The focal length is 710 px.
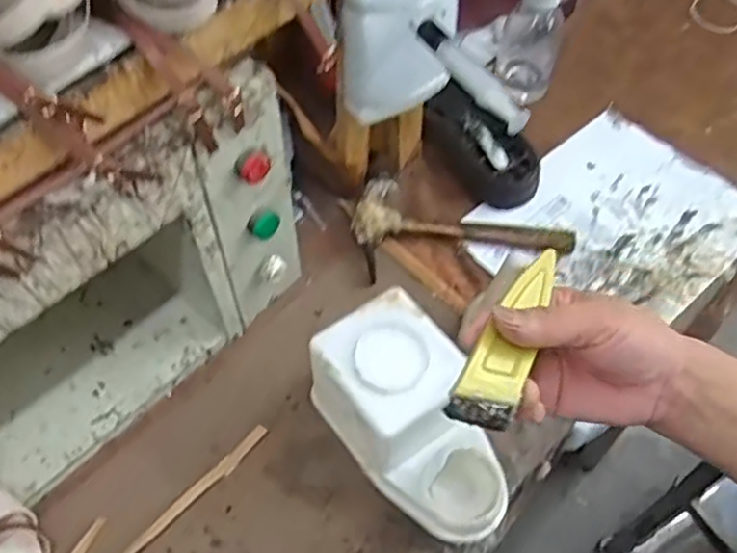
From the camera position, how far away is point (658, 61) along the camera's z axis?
964mm

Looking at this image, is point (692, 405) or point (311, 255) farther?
point (311, 255)

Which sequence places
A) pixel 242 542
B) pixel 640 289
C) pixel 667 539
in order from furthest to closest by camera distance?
1. pixel 667 539
2. pixel 640 289
3. pixel 242 542

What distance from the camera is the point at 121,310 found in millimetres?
757

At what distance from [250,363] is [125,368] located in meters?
0.123

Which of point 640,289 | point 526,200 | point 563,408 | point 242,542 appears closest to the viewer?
point 563,408

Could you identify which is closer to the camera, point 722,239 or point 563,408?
point 563,408

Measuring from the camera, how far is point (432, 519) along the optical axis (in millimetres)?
605

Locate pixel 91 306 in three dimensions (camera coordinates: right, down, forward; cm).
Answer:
(-29.7, 3.2, 75.1)

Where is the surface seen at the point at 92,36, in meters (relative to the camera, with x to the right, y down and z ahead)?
(-0.182, -0.159, 0.464)

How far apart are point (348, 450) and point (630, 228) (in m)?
0.406

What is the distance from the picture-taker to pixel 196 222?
22.46 inches

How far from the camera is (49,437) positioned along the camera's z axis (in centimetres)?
65.5

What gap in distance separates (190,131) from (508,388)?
0.291 meters

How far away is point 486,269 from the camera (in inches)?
30.64

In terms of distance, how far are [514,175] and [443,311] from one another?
0.179m

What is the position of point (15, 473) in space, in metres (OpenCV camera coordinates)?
(-0.317, 0.177, 0.631)

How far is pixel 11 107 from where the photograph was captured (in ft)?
1.430

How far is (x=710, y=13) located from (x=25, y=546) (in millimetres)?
1081

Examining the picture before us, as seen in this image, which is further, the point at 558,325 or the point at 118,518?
the point at 118,518

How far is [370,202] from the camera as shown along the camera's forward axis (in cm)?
77.3

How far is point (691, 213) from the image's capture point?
80.8 centimetres

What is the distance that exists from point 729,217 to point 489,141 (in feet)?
0.924
